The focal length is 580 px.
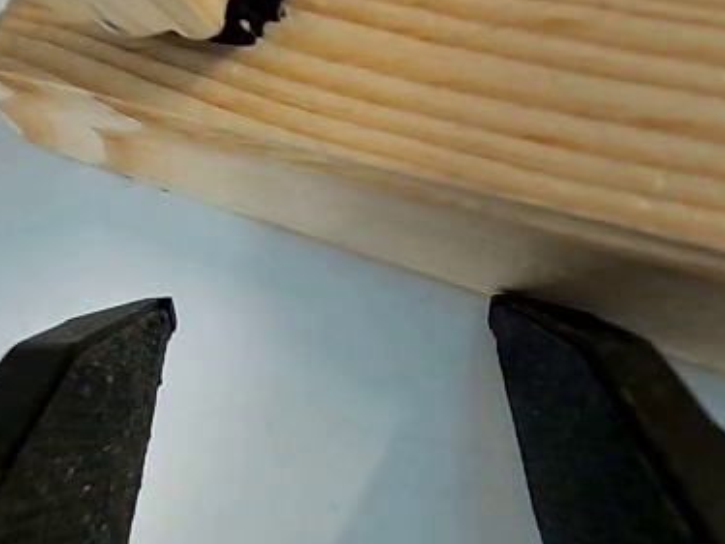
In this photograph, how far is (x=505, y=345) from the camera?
0.095 m

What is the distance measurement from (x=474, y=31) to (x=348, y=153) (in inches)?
1.05

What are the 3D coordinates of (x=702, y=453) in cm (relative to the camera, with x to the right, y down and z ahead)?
(3.2, 1.7, 5.9)

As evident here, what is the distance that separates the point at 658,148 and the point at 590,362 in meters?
0.029

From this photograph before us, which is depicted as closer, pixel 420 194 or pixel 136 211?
pixel 420 194

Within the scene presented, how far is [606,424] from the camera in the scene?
0.213ft

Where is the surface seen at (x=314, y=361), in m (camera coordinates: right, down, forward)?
(-0.009, 0.016, 0.106)

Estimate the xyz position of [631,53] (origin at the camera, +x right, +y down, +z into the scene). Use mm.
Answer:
(36, -29, 83)

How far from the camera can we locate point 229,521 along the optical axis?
9.9cm

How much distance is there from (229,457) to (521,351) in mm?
54

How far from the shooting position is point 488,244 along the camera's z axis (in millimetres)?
89

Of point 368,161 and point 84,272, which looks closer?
point 368,161

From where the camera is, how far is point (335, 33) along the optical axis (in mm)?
99

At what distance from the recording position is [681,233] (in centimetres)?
7.2

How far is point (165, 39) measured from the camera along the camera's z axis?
0.359 feet

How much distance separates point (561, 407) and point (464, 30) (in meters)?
0.057

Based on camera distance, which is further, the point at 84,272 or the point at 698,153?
the point at 84,272

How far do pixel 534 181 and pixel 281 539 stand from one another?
0.224 ft

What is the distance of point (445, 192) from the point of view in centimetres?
8.3

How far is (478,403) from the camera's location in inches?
3.79

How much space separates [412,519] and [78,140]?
0.356ft
